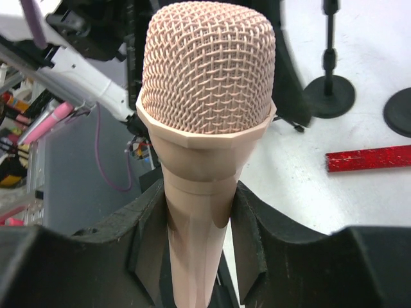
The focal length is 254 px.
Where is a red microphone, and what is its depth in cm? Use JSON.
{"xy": [371, 158], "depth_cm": 46.1}
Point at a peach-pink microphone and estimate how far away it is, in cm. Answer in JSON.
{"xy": [209, 70], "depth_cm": 7.0}
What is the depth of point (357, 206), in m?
0.469
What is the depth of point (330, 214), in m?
0.482
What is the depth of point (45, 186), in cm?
84.0
